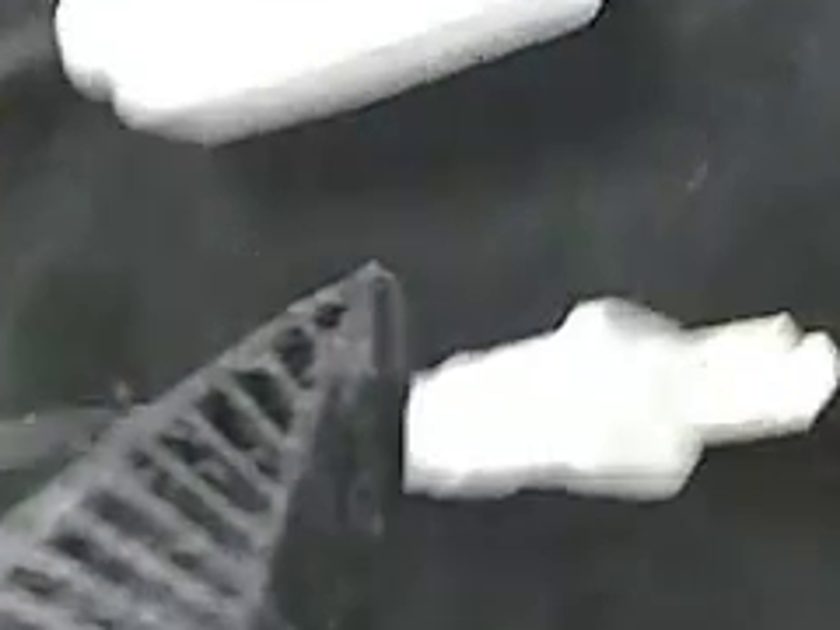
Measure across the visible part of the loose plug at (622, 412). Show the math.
Physical size ≈ 1.9 cm
Opposite edges: (621, 498), (624, 302)
Size in the image = √((624 − 621)² + (498 − 302)²) = 196 px
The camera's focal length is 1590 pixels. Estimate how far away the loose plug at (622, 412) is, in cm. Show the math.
Depth = focal length × physical size ÷ size in the image = 1590 × 1.9 ÷ 196 = 15.4 cm
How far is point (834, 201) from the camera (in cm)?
15.5
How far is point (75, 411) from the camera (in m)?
0.17
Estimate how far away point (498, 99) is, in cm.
16.5
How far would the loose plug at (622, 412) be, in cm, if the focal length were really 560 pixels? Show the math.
Depth = focal length × physical size ÷ size in the image = 560 × 1.9 ÷ 196 = 5.4 cm
